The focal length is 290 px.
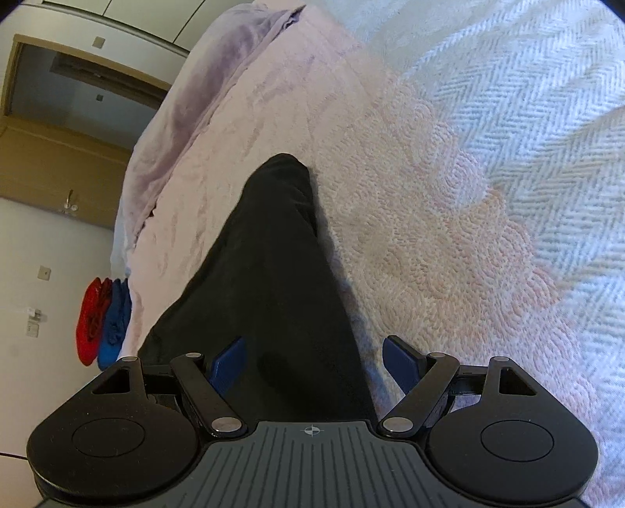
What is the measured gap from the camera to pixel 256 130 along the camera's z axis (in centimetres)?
31.5

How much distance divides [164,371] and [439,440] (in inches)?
3.16

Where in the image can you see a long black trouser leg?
[281,273]

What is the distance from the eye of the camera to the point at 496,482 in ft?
0.11

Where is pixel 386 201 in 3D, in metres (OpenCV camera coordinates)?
(0.046, -0.043, 0.176)

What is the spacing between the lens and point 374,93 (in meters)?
0.20

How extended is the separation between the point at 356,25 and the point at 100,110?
3318mm

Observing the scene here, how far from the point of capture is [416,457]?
0.149 ft

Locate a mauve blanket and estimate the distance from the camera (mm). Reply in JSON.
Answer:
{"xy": [204, 97], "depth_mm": 530}

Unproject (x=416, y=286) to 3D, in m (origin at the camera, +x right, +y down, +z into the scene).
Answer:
(0.056, 0.009, 0.153)

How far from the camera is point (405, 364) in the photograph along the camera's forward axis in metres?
0.10

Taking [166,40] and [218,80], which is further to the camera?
[166,40]

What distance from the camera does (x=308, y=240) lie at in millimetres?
192

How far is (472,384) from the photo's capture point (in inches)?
3.08

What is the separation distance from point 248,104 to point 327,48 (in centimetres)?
14.1

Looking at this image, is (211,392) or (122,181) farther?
(122,181)

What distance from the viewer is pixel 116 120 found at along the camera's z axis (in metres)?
2.33

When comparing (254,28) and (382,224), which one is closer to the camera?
(382,224)

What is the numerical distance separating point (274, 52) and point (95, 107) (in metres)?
3.13
